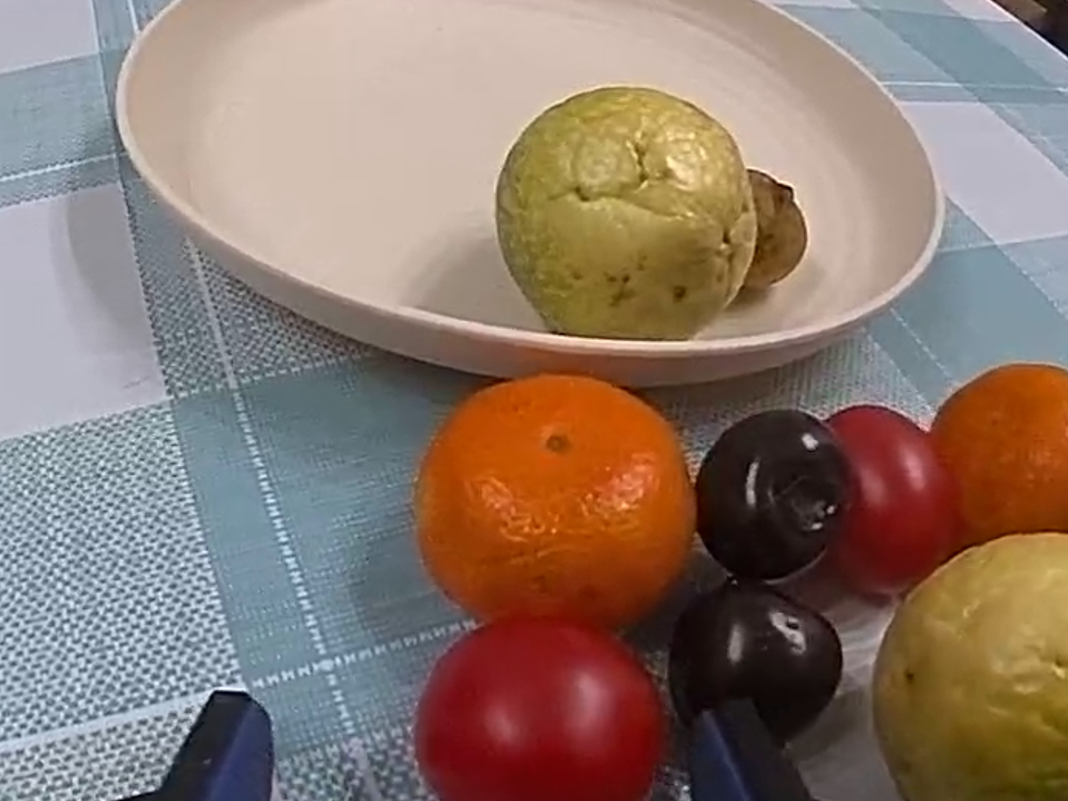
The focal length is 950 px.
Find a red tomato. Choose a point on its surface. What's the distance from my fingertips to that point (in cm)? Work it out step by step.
Where the fingertips would meet: at (477, 716), depth ≈ 13.1 cm
Red tomato: at (544, 738), depth ≈ 12.3 cm
Ahead = object depth − fingertip depth = 12.3 − 13.1 = -0.8 cm
Right of the fingertips ≈ 0.9 cm
Down from the fingertips ≈ 0.1 cm
Total distance = √(ahead² + right² + down²) = √((-0.8)² + 0.9² + 0.1²) = 1.2 cm
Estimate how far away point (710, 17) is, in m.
0.296
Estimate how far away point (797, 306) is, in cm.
22.0
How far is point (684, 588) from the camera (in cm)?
17.0
